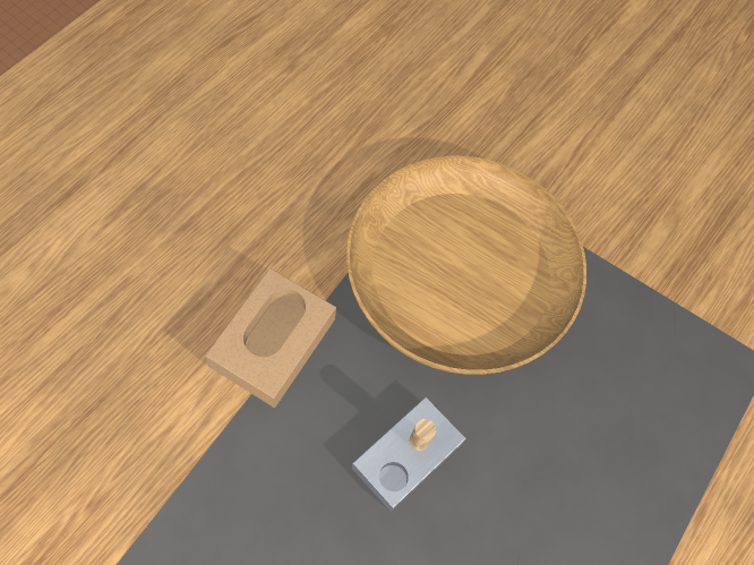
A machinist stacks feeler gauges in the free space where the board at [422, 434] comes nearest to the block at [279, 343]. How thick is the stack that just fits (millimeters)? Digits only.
81
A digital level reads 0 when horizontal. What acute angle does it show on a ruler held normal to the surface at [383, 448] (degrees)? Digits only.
90
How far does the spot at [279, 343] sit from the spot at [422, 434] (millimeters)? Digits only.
153
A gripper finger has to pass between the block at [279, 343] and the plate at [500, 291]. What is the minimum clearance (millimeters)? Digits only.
19
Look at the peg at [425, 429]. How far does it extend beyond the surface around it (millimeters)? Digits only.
37
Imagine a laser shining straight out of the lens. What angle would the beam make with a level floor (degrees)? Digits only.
65
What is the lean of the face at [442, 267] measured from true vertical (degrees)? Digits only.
90
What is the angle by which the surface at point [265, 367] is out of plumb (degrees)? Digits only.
90
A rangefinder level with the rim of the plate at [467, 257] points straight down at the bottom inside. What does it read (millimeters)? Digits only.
27
